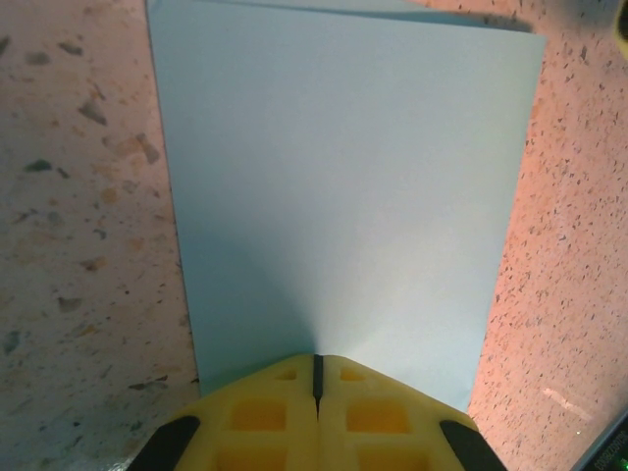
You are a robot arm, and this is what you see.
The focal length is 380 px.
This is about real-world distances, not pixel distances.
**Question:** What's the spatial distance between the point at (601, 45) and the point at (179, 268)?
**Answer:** 5.7 inches

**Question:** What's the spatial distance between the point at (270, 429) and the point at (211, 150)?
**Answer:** 2.1 inches

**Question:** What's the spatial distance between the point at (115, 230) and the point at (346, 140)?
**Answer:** 1.8 inches

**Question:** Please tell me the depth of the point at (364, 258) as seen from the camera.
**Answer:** 3.6 inches

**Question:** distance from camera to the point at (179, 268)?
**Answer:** 2.7 inches

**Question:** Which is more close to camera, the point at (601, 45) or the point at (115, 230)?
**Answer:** the point at (115, 230)

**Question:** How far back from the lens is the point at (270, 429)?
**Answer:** 2.9 inches

